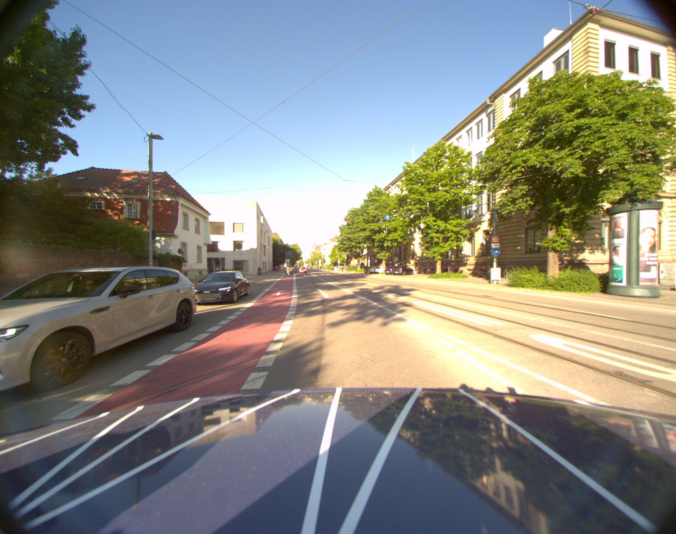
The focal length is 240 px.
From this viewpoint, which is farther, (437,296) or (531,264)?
(531,264)

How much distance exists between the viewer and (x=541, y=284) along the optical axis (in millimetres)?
14629

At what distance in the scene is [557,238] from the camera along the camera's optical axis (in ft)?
45.5

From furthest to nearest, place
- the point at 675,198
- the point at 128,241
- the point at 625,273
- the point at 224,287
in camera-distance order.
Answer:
1. the point at 675,198
2. the point at 128,241
3. the point at 625,273
4. the point at 224,287

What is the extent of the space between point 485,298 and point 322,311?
8192mm

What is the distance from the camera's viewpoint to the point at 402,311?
8506mm

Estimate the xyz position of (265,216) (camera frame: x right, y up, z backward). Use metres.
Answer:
(-17.23, 12.28, -55.14)

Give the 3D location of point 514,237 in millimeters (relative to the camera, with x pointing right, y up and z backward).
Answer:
(16886, 3063, -22943)

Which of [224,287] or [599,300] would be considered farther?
[599,300]

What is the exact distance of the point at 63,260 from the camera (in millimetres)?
10304

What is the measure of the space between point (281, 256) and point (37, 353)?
254ft

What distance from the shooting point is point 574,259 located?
17863mm

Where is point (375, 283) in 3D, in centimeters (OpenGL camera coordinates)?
(332, -122, -2193)

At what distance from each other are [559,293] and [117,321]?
18481 millimetres

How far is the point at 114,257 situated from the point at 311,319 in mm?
13072

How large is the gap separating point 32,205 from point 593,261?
3307 cm

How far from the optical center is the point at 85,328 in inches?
140

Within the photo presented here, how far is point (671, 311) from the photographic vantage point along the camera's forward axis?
28.8 ft

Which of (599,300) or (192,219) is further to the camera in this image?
(192,219)

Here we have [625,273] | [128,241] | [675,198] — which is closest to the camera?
[625,273]

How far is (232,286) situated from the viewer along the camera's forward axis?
10639mm

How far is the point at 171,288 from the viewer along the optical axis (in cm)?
593

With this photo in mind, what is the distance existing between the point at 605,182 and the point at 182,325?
17.9 meters
